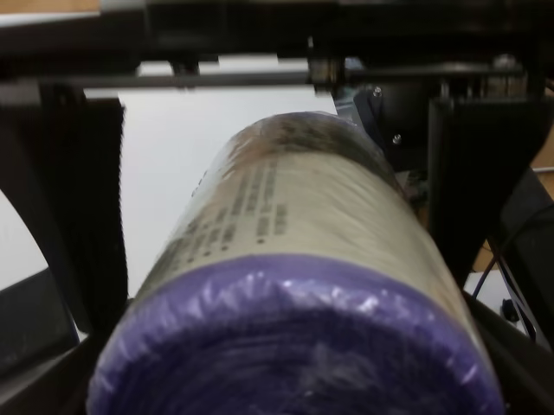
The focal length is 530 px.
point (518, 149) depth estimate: 12 cm
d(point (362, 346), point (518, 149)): 7 cm
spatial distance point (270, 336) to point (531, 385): 3 cm
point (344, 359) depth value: 6 cm
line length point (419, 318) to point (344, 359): 1 cm
